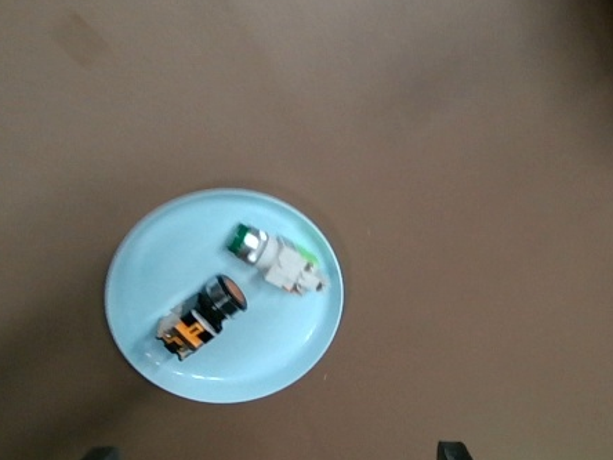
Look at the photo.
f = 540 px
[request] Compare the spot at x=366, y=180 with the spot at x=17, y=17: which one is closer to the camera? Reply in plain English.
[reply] The spot at x=17, y=17 is the nearer one.
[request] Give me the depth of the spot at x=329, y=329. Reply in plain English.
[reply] Its depth is about 44.7 cm.
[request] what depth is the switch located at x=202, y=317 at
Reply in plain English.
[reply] Close to 40.2 cm.
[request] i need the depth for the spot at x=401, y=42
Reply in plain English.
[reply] It's about 39.8 cm away.
